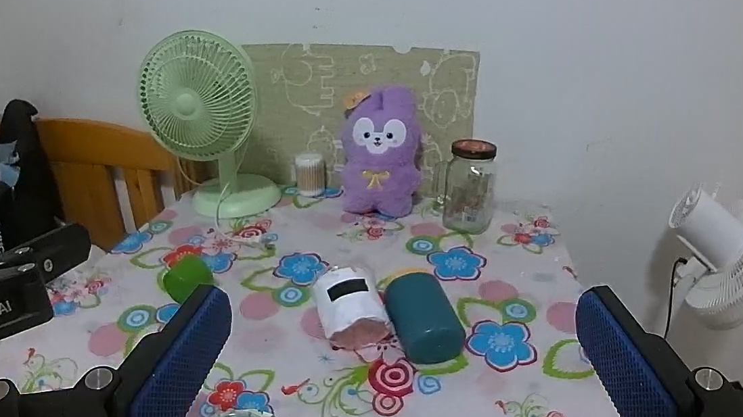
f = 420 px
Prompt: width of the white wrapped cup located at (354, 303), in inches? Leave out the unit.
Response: 2.6

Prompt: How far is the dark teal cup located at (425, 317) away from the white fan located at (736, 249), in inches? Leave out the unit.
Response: 24.1

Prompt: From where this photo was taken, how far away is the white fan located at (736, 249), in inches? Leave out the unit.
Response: 22.5

